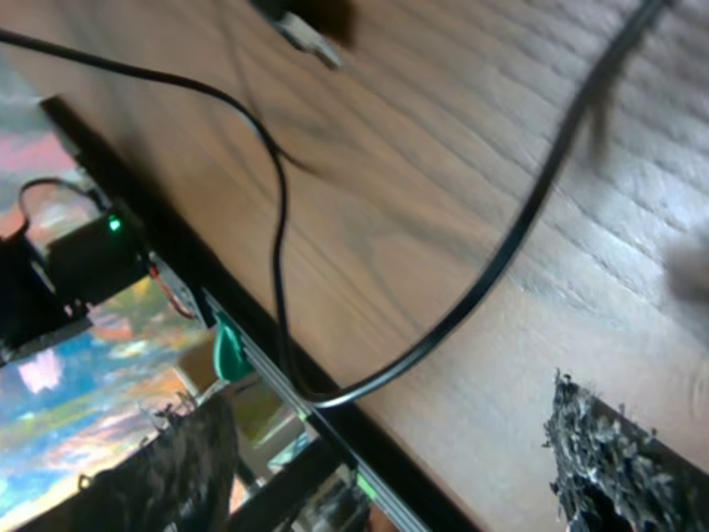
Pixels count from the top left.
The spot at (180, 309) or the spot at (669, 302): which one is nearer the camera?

the spot at (669, 302)

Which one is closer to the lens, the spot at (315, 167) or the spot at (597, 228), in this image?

the spot at (597, 228)

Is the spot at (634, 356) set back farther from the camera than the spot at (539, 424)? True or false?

false

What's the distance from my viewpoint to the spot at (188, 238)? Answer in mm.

380 mm

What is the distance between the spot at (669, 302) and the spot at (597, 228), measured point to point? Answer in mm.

20 mm

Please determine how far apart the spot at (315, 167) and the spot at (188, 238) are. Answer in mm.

241 mm

